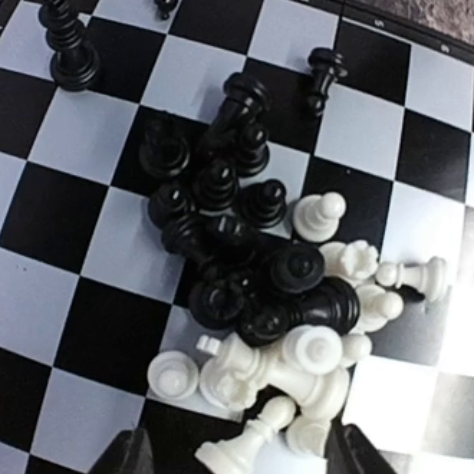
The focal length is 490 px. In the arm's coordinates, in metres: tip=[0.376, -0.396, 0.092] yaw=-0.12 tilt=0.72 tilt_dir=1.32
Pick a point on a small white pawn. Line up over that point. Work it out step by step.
Small white pawn: pixel (229, 458)
Where the gripper would land: (218, 410)
Offset right in the picture ≈ 0.002 m
Offset up in the picture ≈ -0.014 m
Picture right, in the arm's axes = (cos(yaw), sin(yaw)) = (cos(-0.12), sin(-0.12)) = (0.993, -0.120)
Picture up, in the arm's axes = (-sin(yaw), cos(yaw)) = (0.120, 0.993)
Move = offset right × picture right + offset up × picture up = 0.002 × (0.993, -0.120) + (-0.014) × (0.120, 0.993) = (0.000, -0.014) m
Target = tip + move = (0.376, -0.396) + (0.000, -0.014) = (0.376, -0.410) m
Distance to move = √(0.000² + (-0.014)²) = 0.014 m
Lined up already (within 0.02 m)? 0.014 < 0.02, so yes
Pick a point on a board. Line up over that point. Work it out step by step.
Board: pixel (28, 293)
Where the gripper would land: (218, 410)
Offset right in the picture ≈ -0.063 m
Offset up in the picture ≈ 0.037 m
Picture right, in the arm's axes = (cos(yaw), sin(yaw)) = (cos(-0.12), sin(-0.12)) = (0.993, -0.120)
Picture up, in the arm's axes = (-sin(yaw), cos(yaw)) = (0.120, 0.993)
Move = offset right × picture right + offset up × picture up = -0.063 × (0.993, -0.120) + 0.037 × (0.120, 0.993) = (-0.058, 0.044) m
Target = tip + move = (0.376, -0.396) + (-0.058, 0.044) = (0.318, -0.352) m
Distance to move = √((-0.058)² + 0.044²) = 0.073 m
Lined up already (within 0.02 m)? 0.073 ≥ 0.02, so no
